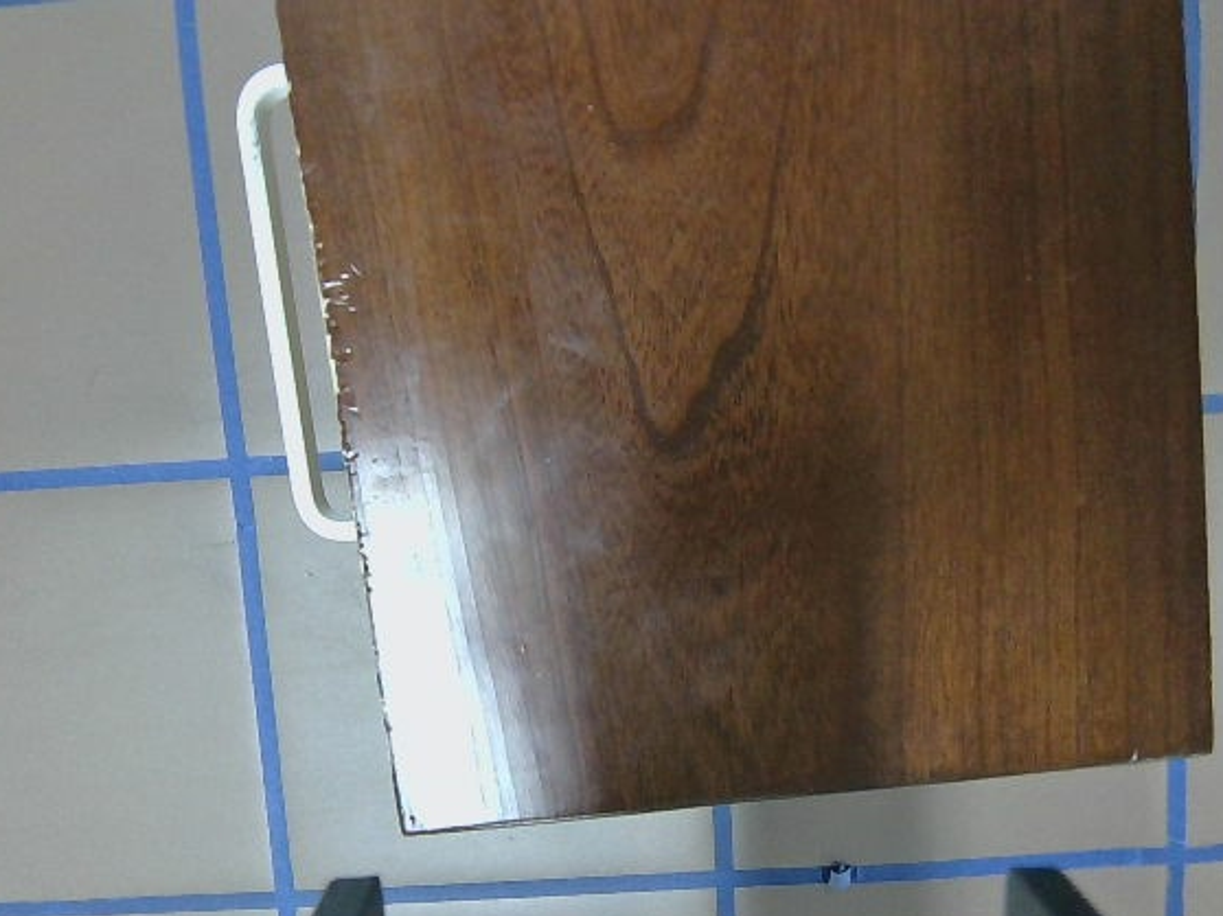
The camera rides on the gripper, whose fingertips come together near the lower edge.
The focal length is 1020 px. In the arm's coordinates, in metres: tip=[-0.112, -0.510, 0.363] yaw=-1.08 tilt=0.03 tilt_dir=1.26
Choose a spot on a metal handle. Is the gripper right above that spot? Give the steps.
Metal handle: at (268, 88)
Where the gripper would land: (663, 669)
Error right in the picture ≈ -0.132 m
Error up in the picture ≈ 0.195 m
Picture right, in the arm's axes = (cos(yaw), sin(yaw)) = (cos(-1.08), sin(-1.08)) = (0.471, -0.882)
Picture up, in the arm's axes = (-sin(yaw), cos(yaw)) = (0.882, 0.471)
Move = error right × picture right + error up × picture up = -0.132 × (0.471, -0.882) + 0.195 × (0.882, 0.471) = (0.110, 0.208) m
Goal = tip + move = (-0.112, -0.510) + (0.110, 0.208) = (-0.002, -0.302) m
Distance to move = √(0.110² + 0.208²) = 0.235 m
Lined up (within 0.02 m)? 0.235 ≥ 0.02, so no
